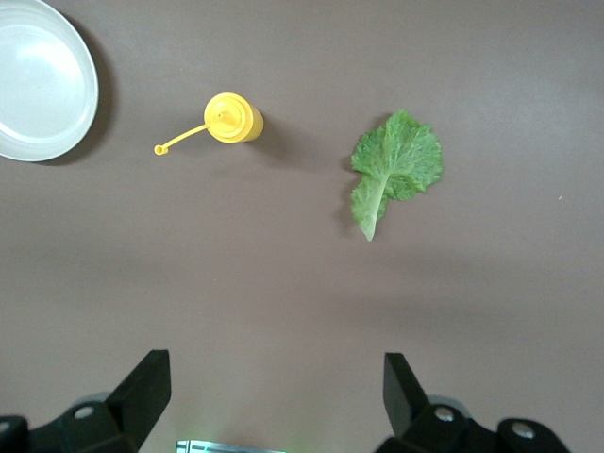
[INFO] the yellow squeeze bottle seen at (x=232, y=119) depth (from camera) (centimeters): 34.6
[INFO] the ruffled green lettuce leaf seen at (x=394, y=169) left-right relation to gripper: right
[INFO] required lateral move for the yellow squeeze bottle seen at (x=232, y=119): left
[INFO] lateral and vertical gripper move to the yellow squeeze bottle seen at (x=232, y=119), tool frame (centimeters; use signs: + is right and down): (-5.6, -14.1)
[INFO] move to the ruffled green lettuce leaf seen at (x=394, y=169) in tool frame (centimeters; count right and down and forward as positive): (13.5, -10.0, 33.7)
